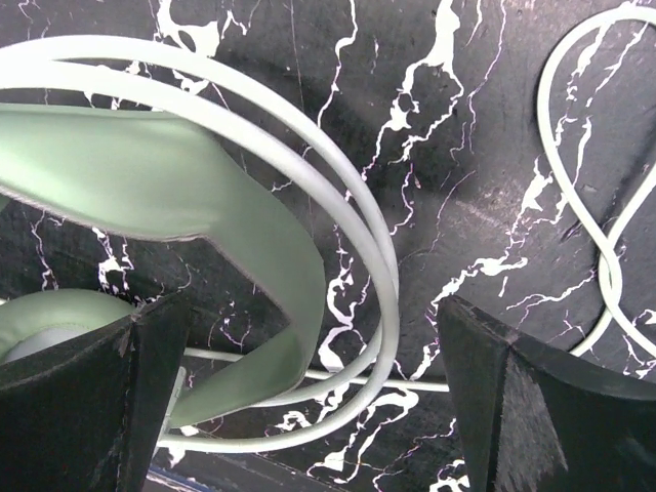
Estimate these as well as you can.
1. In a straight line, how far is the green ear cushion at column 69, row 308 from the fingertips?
0.155 m.
